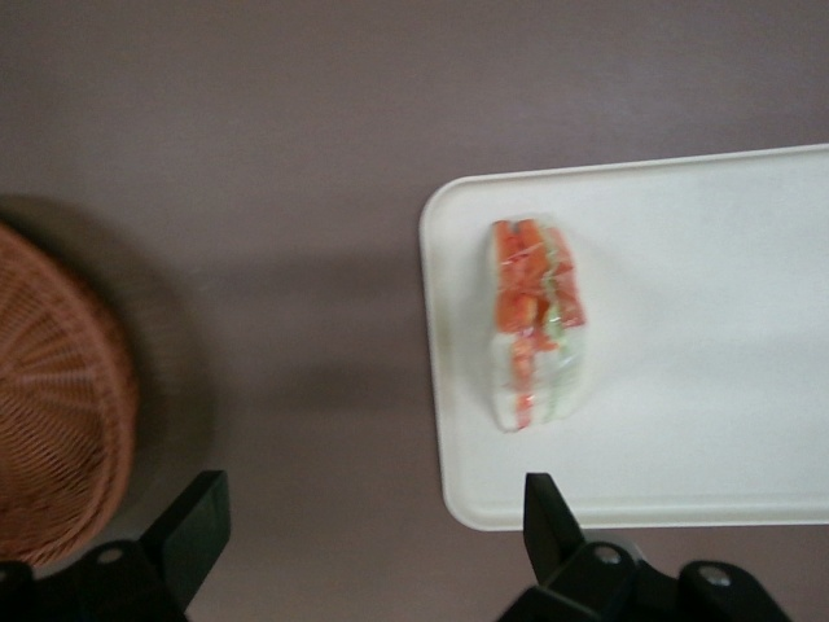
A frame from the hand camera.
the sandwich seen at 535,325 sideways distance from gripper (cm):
right: 9.1
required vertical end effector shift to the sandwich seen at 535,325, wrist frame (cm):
up: 1.8
